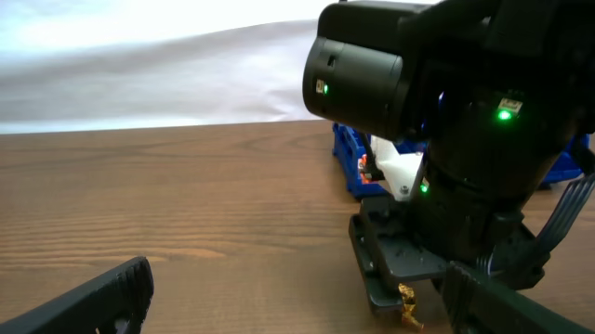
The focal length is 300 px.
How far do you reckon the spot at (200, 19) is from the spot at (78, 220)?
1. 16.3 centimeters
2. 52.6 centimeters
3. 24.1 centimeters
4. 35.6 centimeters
4.
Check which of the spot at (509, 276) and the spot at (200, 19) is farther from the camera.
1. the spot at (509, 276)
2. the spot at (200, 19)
2.
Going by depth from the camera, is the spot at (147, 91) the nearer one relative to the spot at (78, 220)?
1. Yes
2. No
2.
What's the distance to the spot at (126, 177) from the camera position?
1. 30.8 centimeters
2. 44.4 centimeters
2.
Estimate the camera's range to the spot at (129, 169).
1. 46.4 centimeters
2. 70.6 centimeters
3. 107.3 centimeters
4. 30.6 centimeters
1.
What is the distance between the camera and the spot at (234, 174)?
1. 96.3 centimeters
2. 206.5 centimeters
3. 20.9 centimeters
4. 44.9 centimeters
4.
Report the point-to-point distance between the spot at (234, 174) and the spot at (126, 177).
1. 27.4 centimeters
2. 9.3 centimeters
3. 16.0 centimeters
3.
